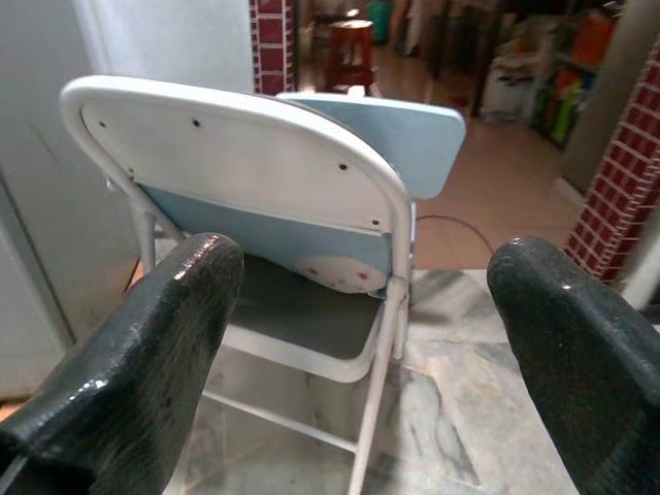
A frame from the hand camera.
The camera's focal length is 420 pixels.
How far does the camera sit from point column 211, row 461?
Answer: 86.8 centimeters from the camera.
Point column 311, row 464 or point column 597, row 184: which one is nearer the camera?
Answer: It looks like point column 311, row 464 is nearer.
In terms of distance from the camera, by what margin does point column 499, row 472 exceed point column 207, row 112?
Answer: 48.8 centimeters.
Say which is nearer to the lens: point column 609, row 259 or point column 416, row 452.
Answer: Point column 416, row 452 is closer.
